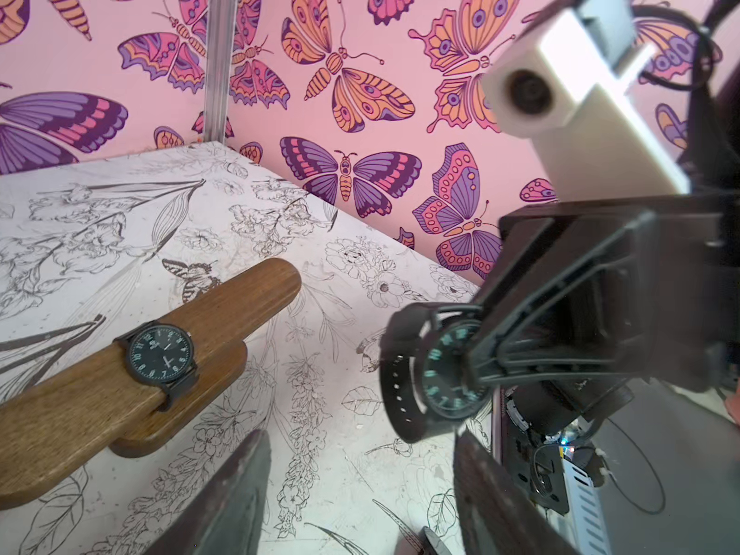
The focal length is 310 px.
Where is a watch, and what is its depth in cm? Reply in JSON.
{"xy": [160, 363], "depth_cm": 21.5}
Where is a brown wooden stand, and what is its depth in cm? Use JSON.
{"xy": [22, 447], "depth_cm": 16.3}
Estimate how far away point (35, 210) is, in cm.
39.1
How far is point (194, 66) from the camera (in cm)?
65.2
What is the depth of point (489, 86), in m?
0.14
